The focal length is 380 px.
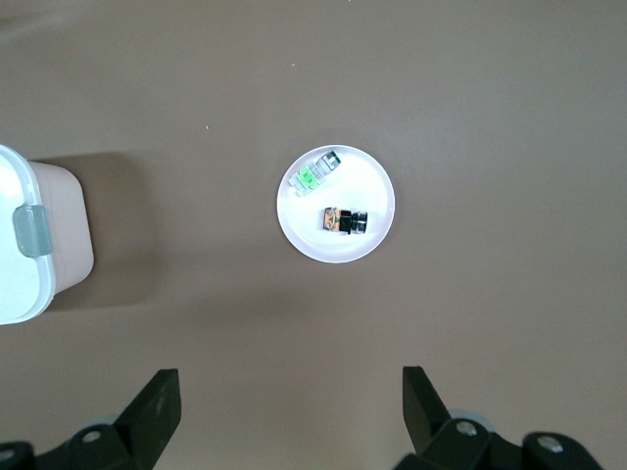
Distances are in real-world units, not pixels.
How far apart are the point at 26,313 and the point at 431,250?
0.59 m

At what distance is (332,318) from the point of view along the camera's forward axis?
2.087ft

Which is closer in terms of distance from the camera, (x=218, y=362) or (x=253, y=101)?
(x=253, y=101)

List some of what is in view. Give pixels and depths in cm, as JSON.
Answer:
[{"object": "switch", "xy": [343, 220], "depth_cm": 58.8}]

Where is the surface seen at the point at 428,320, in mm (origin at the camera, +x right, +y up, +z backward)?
(187, -140, -629)

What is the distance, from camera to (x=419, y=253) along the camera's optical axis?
0.61 m

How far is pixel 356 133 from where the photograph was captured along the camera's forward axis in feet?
1.96

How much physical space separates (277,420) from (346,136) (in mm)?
500

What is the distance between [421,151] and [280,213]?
0.24 meters

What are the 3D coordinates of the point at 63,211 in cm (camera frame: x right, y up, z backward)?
(-37.0, 3.6, -55.0)

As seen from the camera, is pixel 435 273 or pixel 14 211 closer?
pixel 14 211

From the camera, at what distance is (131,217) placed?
630 mm

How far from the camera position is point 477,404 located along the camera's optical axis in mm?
643

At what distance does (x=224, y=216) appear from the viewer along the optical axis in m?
0.62

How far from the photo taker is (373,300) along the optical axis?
62.9 centimetres

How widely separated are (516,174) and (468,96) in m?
0.14

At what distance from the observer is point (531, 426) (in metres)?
0.64
